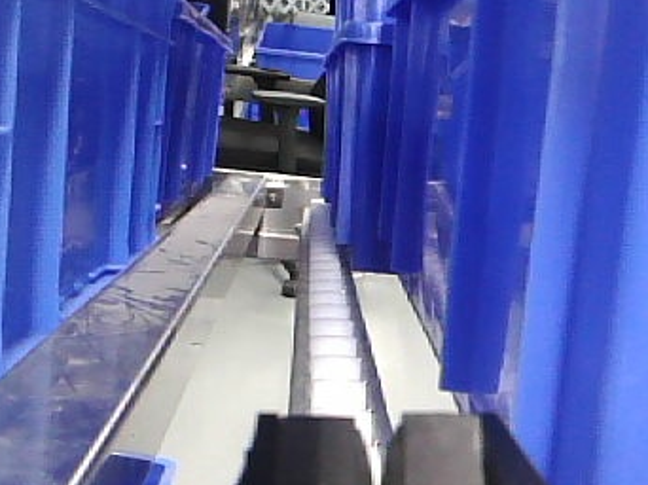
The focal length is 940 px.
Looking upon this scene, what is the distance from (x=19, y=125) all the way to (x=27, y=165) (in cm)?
1.8

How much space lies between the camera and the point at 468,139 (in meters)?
0.310

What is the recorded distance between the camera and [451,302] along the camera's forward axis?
31.9cm

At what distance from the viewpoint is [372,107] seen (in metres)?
0.636

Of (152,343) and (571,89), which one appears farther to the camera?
(152,343)

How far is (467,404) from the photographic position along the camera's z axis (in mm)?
335

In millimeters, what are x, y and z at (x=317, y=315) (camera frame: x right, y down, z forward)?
(-4, 40, 515)

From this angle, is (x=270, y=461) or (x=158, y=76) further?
(x=158, y=76)

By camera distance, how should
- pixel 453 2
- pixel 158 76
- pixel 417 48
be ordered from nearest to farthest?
pixel 453 2 → pixel 417 48 → pixel 158 76

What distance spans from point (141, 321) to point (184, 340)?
2.7cm

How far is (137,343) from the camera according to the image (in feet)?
1.098

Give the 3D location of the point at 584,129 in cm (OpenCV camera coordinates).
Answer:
(5.7, -2.5, 20.5)

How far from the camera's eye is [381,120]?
24.96 inches

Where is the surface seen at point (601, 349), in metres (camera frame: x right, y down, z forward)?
(0.058, 0.023, 0.195)

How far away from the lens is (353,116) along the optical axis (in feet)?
2.157

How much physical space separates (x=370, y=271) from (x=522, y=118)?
36.1 cm

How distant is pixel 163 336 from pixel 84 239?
11.7 centimetres

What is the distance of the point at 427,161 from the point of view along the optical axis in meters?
0.479

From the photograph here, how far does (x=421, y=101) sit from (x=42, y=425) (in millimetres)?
304

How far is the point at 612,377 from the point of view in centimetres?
19.0

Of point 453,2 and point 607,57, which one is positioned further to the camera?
point 453,2

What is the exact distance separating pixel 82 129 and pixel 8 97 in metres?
0.126

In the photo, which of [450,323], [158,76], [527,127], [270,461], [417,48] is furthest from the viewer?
[158,76]
